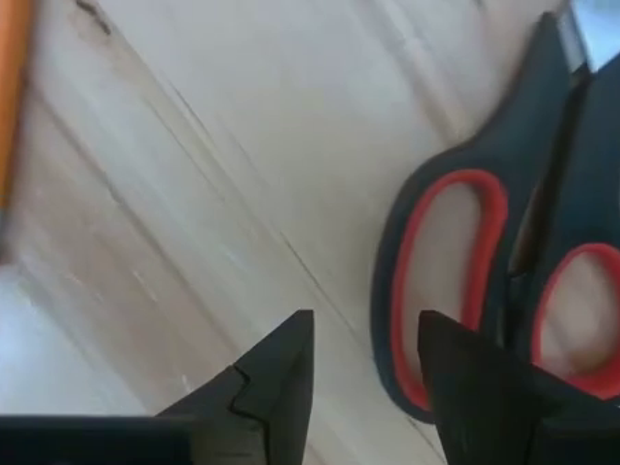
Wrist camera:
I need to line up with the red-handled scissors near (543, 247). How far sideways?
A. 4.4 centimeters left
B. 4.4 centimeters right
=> B
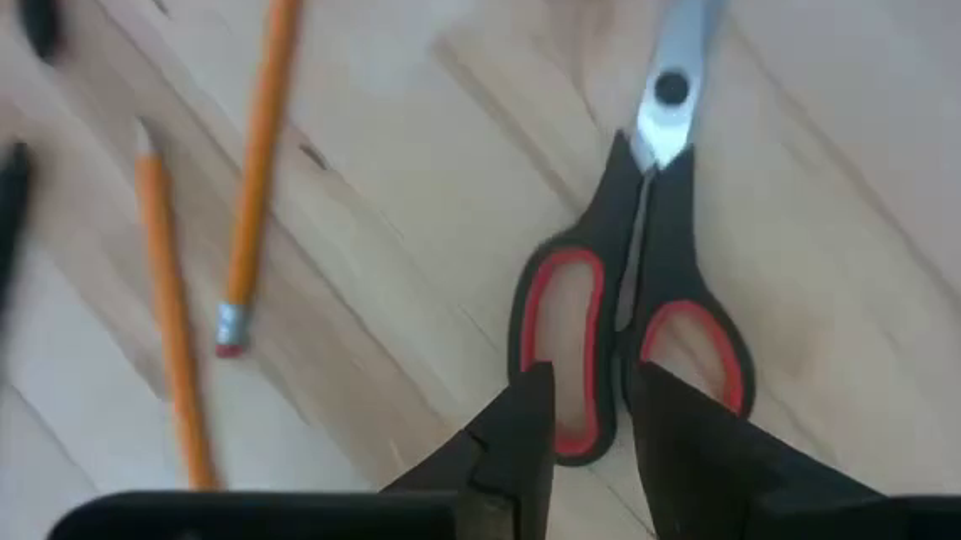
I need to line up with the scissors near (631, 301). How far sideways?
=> 1.7 centimeters right.
